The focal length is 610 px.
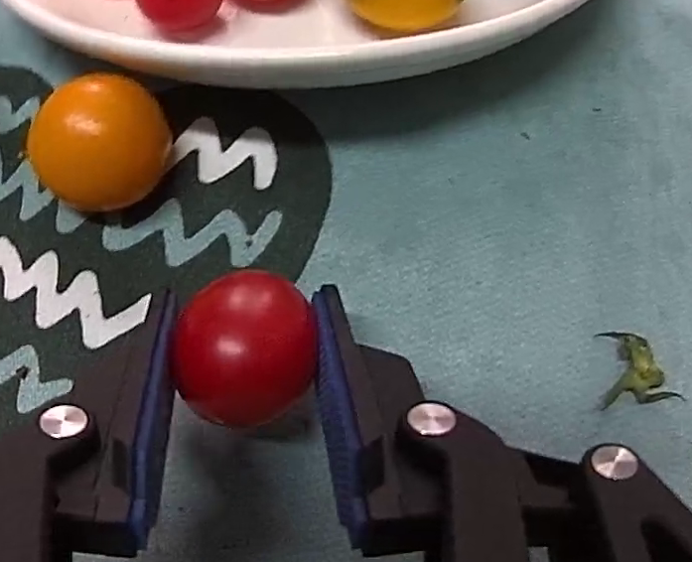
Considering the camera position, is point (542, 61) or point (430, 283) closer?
point (430, 283)

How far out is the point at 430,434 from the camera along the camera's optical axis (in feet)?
0.268

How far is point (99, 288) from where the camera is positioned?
5.74 inches

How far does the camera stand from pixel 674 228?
14.6cm

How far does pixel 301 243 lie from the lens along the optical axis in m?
0.150

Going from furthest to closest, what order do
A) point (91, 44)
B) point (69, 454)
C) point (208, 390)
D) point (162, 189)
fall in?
point (162, 189) > point (91, 44) > point (208, 390) > point (69, 454)

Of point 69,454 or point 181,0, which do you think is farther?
point 181,0

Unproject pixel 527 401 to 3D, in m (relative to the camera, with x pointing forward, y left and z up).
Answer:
(0.129, -0.040, -0.028)

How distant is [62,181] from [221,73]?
0.157 ft

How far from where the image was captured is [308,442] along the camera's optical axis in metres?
0.129

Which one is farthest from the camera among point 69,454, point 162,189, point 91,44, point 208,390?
point 162,189

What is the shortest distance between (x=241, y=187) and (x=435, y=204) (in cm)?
5.1

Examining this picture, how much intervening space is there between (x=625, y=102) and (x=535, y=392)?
0.094 metres

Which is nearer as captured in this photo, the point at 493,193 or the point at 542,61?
the point at 493,193

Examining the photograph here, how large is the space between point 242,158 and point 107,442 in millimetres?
101

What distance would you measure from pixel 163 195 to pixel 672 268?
0.136 m

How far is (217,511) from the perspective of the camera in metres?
0.122

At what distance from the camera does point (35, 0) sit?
6.34 inches

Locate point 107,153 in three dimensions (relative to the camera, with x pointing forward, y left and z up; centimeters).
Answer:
(13.4, 5.6, 2.9)

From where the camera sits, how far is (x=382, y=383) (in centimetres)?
9.6

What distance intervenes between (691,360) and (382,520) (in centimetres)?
9.7

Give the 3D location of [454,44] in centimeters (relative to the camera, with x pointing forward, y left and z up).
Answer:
(13.2, -2.6, 5.3)

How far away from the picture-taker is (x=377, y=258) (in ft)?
0.483
